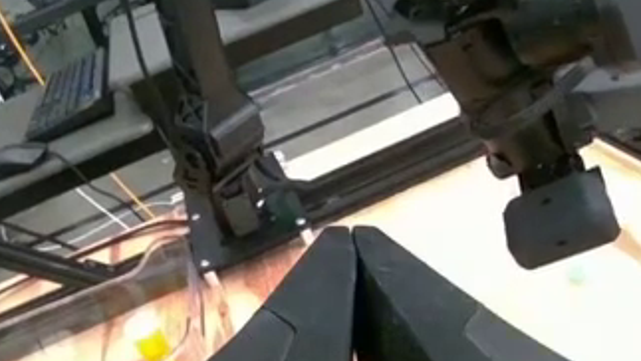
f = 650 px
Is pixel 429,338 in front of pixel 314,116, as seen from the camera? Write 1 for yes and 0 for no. 1
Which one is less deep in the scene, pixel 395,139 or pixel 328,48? Looking at pixel 395,139 and pixel 328,48, the camera sits closer to pixel 395,139.
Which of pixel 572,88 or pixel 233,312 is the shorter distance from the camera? Between pixel 572,88 and pixel 233,312, the one more in the foreground is pixel 572,88.
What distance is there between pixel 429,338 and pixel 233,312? Measured point to point, pixel 429,338 and pixel 233,312 are 0.566 metres apart.
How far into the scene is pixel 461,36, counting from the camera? The camera depth at pixel 461,36 is 0.395 metres.
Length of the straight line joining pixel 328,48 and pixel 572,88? The Euclidean distance from pixel 328,48 to pixel 572,88 measures 3.311 metres.
